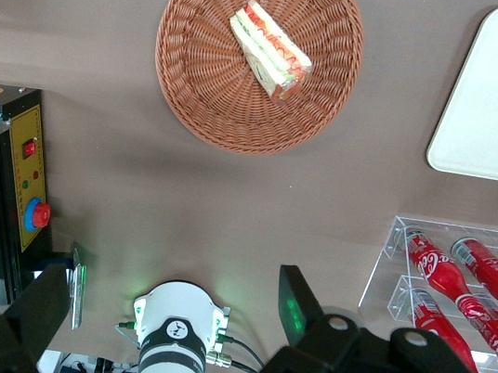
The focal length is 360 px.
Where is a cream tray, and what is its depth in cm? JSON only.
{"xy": [469, 113], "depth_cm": 57.3}
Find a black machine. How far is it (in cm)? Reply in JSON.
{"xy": [23, 169], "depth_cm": 55.6}
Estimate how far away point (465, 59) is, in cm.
54.9
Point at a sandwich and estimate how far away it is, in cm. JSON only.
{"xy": [270, 54], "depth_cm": 46.0}
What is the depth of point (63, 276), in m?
0.14
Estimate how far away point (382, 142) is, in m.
0.60
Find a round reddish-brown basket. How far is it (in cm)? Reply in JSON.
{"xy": [202, 86], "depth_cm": 57.1}
